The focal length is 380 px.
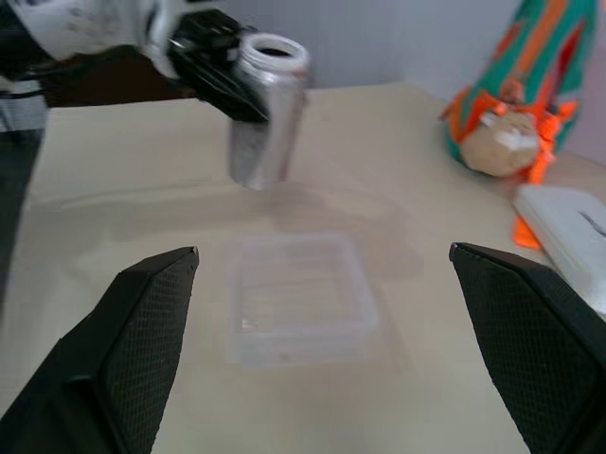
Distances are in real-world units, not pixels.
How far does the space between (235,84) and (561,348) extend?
0.858 ft

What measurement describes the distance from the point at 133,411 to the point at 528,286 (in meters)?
0.076

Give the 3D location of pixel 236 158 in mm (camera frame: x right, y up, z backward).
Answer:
(-56, 57, -325)

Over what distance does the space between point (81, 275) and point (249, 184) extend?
0.567ft

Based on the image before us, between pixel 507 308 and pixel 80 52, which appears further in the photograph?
pixel 80 52

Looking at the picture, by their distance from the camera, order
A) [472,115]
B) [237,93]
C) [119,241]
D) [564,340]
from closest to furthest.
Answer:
[564,340], [237,93], [119,241], [472,115]

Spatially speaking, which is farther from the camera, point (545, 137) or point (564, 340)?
point (545, 137)

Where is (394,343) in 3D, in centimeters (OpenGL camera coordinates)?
(7.3, -9.3, -28.8)

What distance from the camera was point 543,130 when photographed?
540 millimetres

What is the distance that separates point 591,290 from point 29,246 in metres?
0.524

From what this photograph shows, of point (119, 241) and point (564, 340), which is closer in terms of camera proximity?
point (564, 340)

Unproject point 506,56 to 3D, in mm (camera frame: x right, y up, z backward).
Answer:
(273, 222, -492)

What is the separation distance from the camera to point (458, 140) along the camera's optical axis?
551mm

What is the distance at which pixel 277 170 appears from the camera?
0.330m

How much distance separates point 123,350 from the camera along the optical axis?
0.197ft

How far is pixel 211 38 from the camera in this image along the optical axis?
0.921ft

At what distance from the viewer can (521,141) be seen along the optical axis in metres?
0.451

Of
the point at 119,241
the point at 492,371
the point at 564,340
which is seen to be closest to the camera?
the point at 564,340

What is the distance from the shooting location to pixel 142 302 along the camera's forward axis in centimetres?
6.7

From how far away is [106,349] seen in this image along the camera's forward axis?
5.7 cm

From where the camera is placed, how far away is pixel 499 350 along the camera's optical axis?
79 mm

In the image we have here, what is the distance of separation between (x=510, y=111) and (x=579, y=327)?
0.501m

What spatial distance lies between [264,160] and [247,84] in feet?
0.213
